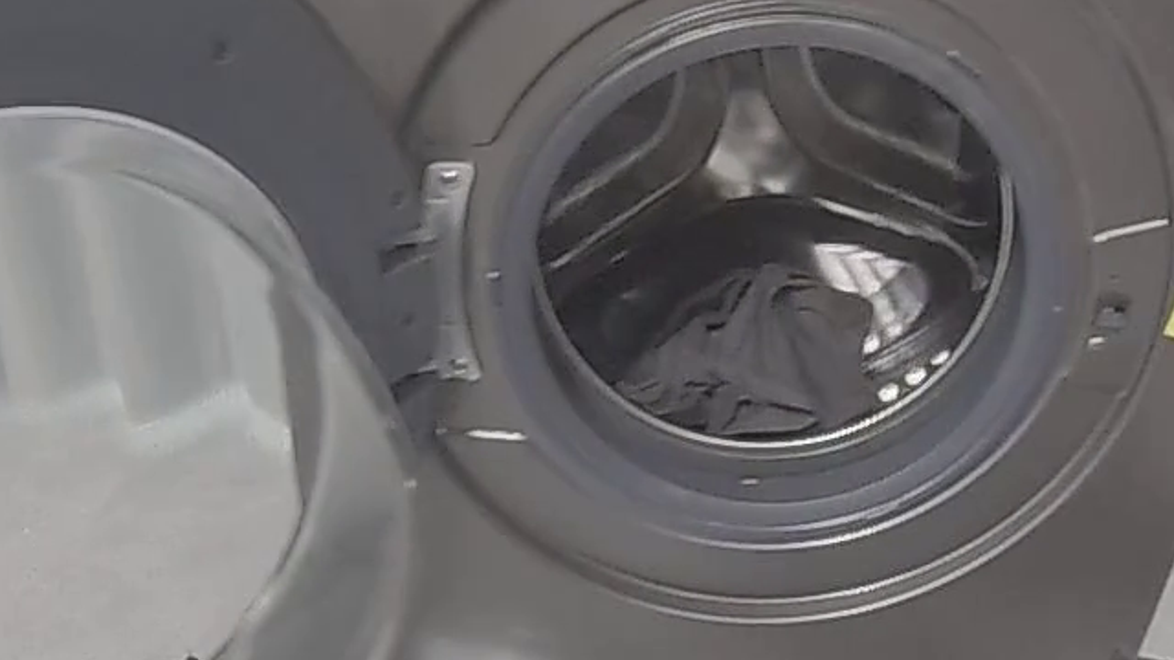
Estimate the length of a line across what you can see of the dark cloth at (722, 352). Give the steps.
Actual size ≈ 17.3 cm
Endpoints: (641, 352), (863, 352)
Size in the image = 863 − 641 = 222 px
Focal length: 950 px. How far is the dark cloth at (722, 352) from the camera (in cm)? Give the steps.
Depth = focal length × actual size / size in the image = 950 × 17.3 / 222 = 74.0 cm
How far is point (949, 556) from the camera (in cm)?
57.7
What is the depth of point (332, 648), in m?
0.385
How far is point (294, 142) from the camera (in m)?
0.395
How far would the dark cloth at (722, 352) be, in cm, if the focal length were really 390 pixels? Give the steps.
Depth = focal length × actual size / size in the image = 390 × 17.3 / 222 = 30.4 cm
